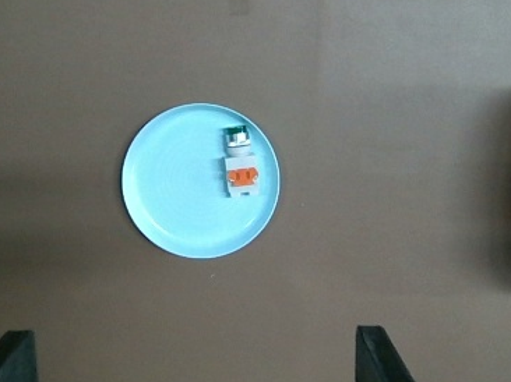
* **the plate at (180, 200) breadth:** 187 mm
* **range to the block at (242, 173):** 619 mm
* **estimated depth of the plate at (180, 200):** 647 mm
